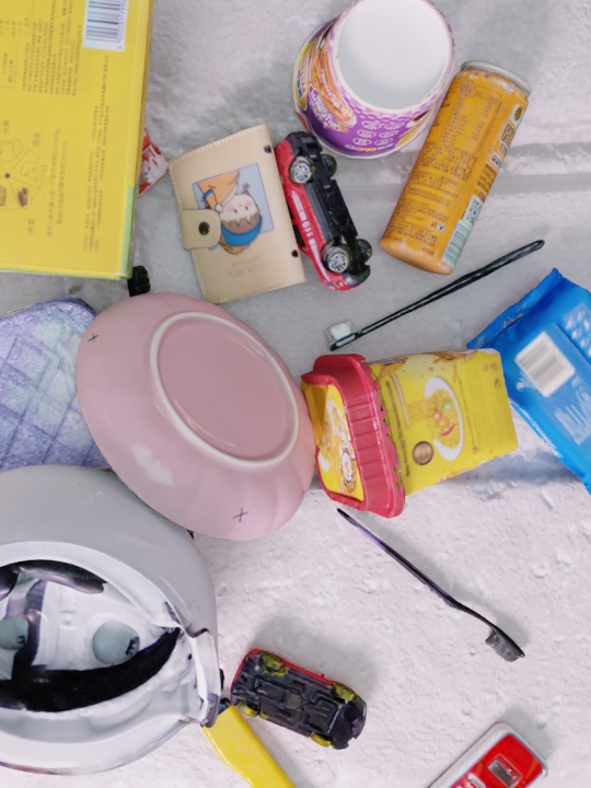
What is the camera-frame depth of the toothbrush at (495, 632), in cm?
77.8
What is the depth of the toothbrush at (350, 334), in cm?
75.9
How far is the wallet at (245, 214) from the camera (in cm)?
73.0
